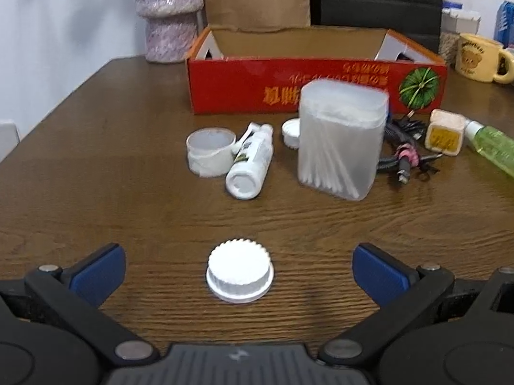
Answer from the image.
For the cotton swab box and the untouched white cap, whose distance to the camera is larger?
cotton swab box

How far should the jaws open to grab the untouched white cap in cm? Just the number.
4.0

